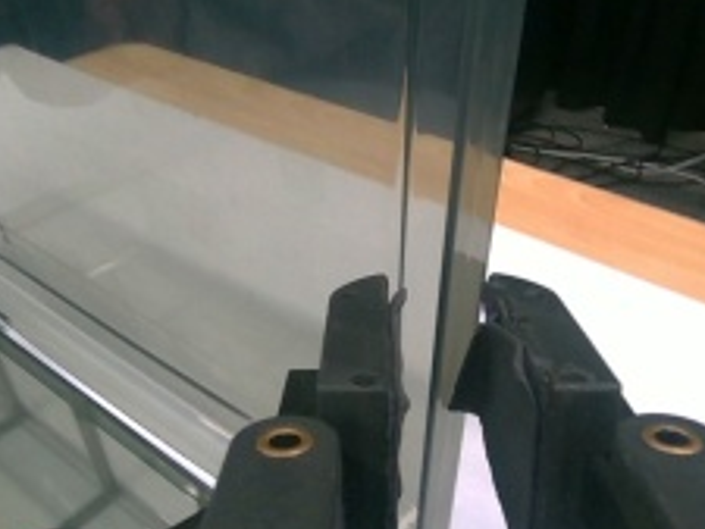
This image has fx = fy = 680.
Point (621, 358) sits 24.4 centimeters from the camera.
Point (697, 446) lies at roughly 6.6 centimeters from the camera.
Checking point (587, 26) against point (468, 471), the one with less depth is point (468, 471).
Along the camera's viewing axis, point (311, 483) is 6.3 centimeters out.
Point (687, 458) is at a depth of 6.4 centimeters.
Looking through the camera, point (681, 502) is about 5.8 centimeters away.
